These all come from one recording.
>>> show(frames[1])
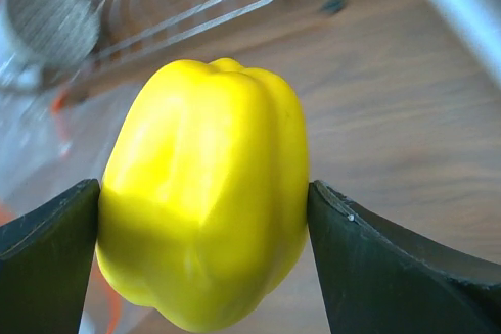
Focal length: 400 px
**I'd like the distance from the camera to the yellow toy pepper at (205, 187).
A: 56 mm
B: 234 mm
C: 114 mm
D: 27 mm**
C

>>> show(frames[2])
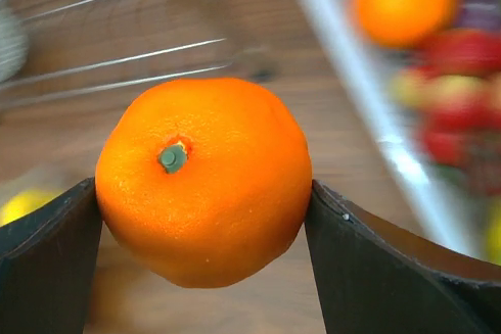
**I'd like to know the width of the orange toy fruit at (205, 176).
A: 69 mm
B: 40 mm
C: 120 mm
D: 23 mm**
A

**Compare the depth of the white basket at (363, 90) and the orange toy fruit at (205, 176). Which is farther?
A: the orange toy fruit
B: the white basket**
B

